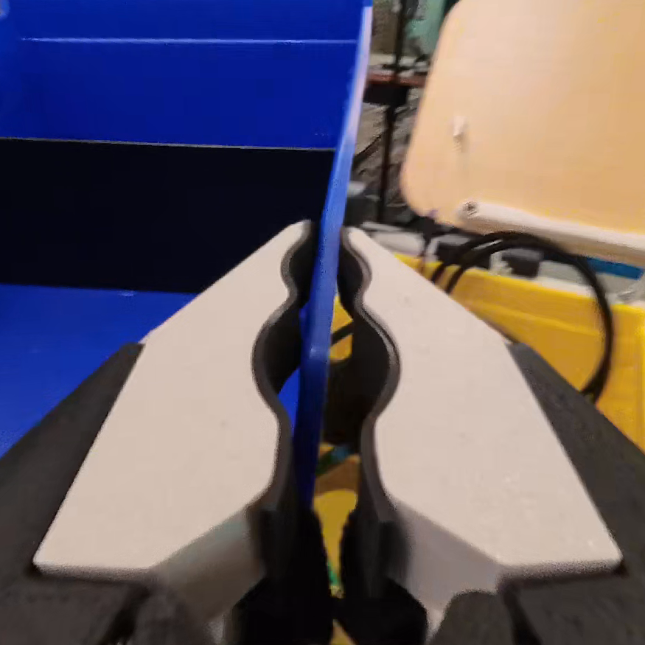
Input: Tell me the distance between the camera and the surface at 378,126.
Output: 4.434 metres.
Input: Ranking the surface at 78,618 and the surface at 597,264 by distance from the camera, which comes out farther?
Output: The surface at 597,264.
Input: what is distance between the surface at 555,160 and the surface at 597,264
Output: 0.754 metres.
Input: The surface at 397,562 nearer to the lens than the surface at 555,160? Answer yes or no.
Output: Yes.
